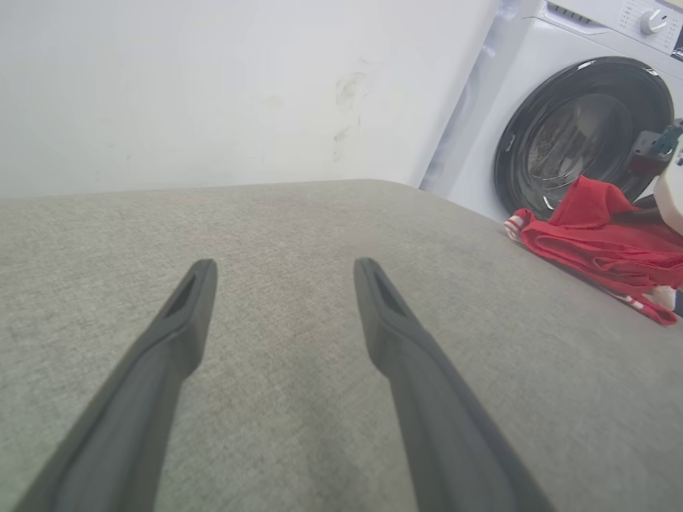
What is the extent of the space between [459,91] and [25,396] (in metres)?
1.061

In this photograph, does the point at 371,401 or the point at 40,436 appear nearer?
the point at 40,436

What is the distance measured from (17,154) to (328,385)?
418 millimetres

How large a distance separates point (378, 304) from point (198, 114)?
0.477 m

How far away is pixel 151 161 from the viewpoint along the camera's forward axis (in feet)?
1.447

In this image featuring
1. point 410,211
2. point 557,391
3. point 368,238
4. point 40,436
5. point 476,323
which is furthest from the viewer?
point 410,211

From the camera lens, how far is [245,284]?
0.177m

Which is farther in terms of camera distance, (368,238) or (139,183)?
(139,183)

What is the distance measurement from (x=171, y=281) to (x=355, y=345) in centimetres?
9.3

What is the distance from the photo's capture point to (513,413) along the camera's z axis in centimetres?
16.2

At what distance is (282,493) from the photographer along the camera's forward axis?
0.101m

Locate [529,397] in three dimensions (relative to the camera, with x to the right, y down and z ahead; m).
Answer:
(0.088, 0.066, 0.175)

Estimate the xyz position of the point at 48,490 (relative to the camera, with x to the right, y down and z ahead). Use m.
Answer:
(-0.041, 0.034, 0.044)

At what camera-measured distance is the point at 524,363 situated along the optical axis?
197mm

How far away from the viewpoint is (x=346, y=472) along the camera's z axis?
0.370 ft

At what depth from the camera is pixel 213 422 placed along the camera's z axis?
0.363 feet

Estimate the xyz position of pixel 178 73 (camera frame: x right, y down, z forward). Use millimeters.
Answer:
(-207, -234, 412)

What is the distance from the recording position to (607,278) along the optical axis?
0.367 metres

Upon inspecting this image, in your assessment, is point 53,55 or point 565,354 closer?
point 565,354

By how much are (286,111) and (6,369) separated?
1.834ft

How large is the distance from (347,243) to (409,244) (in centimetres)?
6.0

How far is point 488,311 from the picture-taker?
23.4 cm

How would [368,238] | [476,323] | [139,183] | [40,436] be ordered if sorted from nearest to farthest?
[40,436] < [476,323] < [368,238] < [139,183]
